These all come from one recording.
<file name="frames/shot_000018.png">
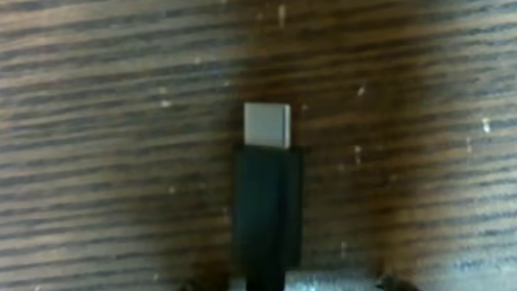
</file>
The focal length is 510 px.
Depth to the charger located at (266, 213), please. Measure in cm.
8.9 cm
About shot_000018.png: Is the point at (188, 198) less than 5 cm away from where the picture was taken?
no
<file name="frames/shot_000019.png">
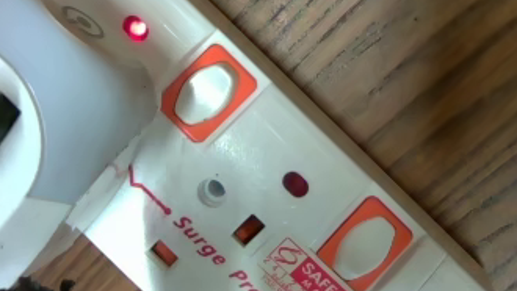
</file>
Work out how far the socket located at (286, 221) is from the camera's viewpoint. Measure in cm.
12.6 cm
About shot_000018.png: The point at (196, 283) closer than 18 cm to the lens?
yes
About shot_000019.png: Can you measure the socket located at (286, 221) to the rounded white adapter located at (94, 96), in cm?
5.4 cm
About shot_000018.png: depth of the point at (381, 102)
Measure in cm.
8.3 cm
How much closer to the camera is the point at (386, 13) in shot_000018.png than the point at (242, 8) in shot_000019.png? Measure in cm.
6.3 cm
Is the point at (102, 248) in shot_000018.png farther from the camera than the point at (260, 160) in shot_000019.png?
no
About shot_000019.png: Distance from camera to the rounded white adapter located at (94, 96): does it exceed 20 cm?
no
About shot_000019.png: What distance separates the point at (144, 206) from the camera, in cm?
13.5 cm
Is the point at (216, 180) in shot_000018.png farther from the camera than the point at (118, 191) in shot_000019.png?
no
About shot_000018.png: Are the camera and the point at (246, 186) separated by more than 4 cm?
yes
